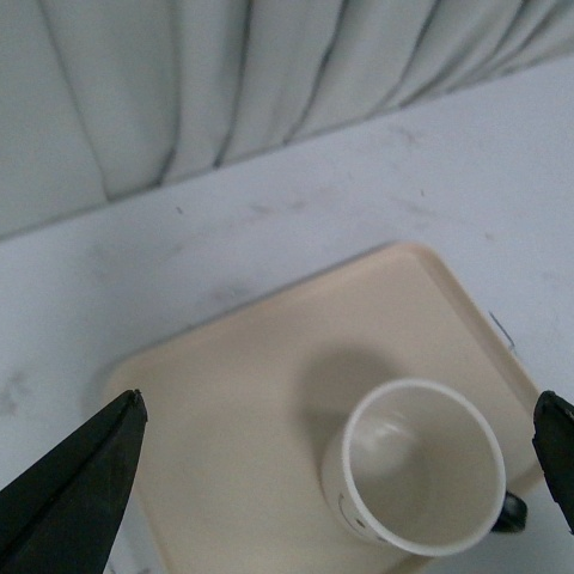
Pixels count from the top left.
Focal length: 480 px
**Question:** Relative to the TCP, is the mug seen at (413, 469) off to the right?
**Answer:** Yes

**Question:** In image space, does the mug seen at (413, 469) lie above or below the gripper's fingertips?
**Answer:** In the image, the mug seen at (413, 469) is below the gripper's fingertips.

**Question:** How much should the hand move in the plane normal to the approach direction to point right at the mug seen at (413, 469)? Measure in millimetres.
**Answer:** Shift 80 mm right and 203 mm down.

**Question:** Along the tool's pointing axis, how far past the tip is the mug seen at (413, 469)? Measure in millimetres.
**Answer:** 149 mm or so.

